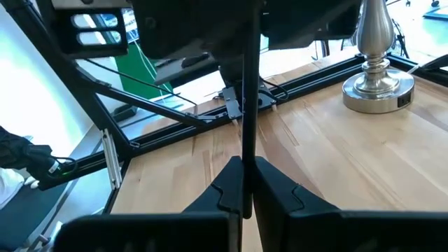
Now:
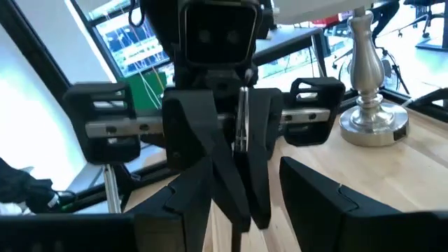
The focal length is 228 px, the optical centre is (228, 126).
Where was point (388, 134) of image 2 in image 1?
[392, 100]
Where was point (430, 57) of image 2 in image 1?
[437, 27]
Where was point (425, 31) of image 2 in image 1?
[435, 0]
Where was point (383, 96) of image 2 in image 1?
[390, 61]
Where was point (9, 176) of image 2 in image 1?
[7, 141]
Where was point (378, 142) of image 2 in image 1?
[381, 108]
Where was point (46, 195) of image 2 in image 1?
[46, 162]
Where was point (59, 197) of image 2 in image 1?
[59, 163]
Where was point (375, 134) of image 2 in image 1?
[379, 101]
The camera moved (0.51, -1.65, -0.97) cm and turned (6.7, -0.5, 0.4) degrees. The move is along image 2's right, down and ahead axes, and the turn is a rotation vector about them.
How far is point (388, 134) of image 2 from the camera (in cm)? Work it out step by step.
Same point in image 1: (392, 100)
Lens distortion: small
Corrected for the turn = (392, 100) rotated by (-6.7, 0.5, -0.4) degrees = (394, 126)
Parallax in y = 126 - 134 = -8 px, too small to triangulate
Estimated depth ~ 43.5 cm
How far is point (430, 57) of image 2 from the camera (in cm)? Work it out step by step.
Same point in image 1: (437, 27)
Lens distortion: small
Corrected for the turn = (437, 27) rotated by (-6.7, 0.5, -0.4) degrees = (431, 55)
Parallax in y = 55 - 57 = -2 px, too small to triangulate
Estimated depth ~ 259.7 cm
